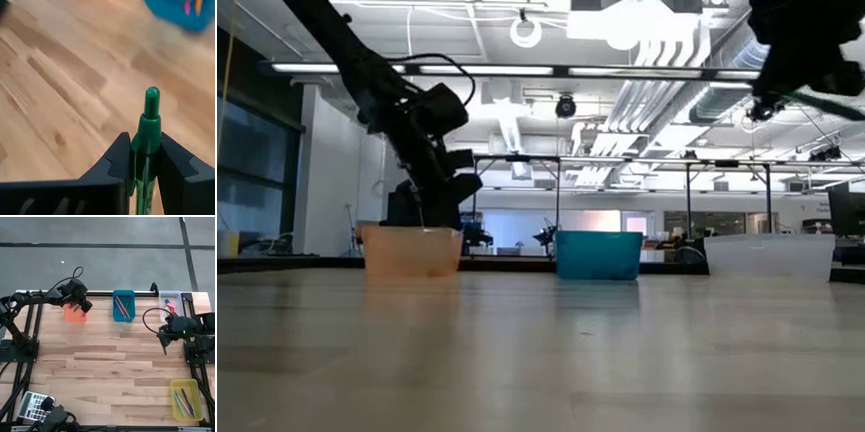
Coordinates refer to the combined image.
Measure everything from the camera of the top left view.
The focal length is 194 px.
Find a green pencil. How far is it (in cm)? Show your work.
Location: (150, 119)
Edge pixels: (131, 148), (157, 152)
Size in the image = sqrt((157 - 131)^2 + (152 - 148)^2) = 26 px
Actual size: about 1.2 cm
Distance from the camera = focal length * actual size / size in the image = 194 * 1.2 / 26 = 9.0 cm
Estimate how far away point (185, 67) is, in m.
0.31
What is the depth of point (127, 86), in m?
0.34
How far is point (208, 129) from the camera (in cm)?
27.8
